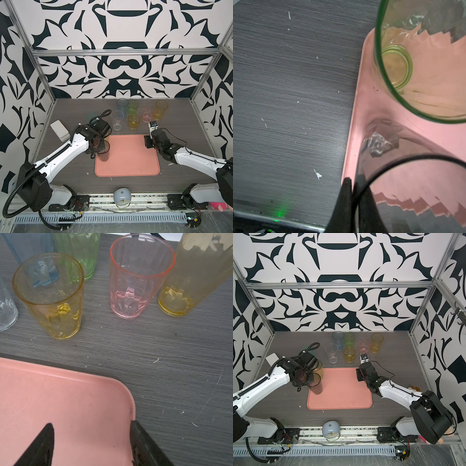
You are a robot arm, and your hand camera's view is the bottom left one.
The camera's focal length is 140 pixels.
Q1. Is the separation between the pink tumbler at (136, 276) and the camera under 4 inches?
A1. no

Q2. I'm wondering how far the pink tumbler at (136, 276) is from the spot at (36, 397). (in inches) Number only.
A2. 7.8

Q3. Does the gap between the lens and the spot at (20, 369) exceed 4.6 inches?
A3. yes

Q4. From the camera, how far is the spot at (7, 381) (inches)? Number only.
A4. 7.0

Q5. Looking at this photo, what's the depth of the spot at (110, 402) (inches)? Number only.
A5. 7.5

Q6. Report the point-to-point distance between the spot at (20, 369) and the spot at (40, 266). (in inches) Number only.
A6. 5.5

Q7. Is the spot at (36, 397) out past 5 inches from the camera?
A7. yes

